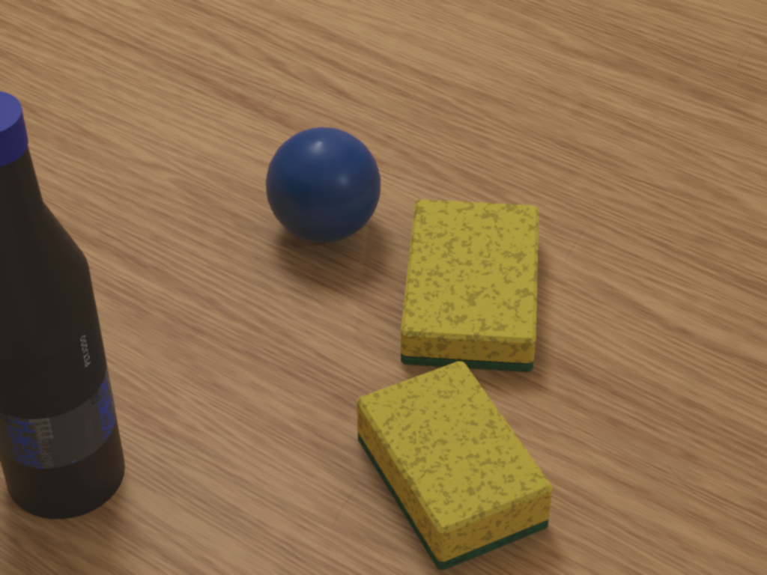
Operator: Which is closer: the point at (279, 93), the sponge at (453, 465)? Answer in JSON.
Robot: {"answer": "sponge at (453, 465)"}
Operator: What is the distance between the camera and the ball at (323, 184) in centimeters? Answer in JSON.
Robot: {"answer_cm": 88.2}
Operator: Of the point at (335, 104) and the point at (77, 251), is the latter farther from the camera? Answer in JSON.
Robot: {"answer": false}
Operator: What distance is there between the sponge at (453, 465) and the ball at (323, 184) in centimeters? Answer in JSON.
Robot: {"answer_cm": 19.6}
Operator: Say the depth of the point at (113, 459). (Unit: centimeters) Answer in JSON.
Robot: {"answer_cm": 78.4}
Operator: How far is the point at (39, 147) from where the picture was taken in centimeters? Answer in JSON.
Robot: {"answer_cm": 99.3}
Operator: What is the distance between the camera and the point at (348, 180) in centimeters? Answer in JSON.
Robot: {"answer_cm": 88.6}
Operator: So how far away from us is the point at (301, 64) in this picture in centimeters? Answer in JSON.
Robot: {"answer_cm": 105.5}
